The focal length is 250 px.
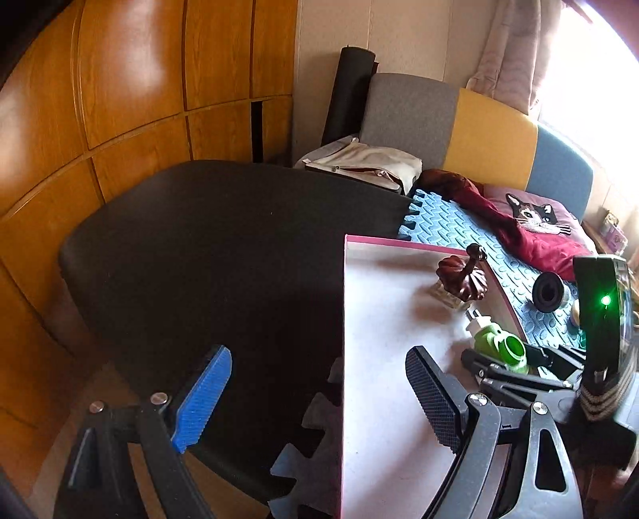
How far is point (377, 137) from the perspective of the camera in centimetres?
88.5

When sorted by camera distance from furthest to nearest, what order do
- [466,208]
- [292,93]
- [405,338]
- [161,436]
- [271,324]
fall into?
[292,93] > [466,208] > [271,324] > [405,338] > [161,436]

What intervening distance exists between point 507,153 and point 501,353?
958mm

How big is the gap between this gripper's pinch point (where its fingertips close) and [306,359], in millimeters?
80

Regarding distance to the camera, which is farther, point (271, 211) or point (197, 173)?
point (197, 173)

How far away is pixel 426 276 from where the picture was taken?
0.876ft

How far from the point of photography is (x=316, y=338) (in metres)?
0.219

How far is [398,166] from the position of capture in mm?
590

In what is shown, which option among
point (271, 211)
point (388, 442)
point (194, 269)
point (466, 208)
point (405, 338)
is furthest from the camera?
point (466, 208)

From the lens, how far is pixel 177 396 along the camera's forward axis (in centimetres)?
6.8

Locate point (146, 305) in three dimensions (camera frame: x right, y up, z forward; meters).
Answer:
(-0.201, -0.032, 0.237)

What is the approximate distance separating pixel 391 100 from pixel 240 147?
0.694 meters

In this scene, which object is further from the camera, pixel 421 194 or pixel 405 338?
pixel 421 194

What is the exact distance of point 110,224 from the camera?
0.382 m

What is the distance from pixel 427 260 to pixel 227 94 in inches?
39.30

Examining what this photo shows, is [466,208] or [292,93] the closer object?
[466,208]

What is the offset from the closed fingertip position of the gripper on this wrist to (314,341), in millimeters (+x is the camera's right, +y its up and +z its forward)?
(-2, -22, 86)

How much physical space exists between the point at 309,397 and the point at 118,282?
0.303 metres

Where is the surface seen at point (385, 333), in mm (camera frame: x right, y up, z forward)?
(61, -50, 211)

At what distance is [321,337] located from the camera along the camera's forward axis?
0.219 m

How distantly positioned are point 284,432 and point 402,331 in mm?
134

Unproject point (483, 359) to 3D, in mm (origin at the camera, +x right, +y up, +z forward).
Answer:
(138, -67, 162)

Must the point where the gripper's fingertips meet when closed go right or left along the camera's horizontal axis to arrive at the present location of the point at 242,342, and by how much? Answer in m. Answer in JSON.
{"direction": "left", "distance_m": 0.069}

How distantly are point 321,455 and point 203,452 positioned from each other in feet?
0.291

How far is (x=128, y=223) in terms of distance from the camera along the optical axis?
375 mm

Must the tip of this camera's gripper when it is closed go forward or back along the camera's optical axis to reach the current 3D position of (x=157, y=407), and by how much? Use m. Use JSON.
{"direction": "back", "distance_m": 0.069}

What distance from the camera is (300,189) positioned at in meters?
0.454
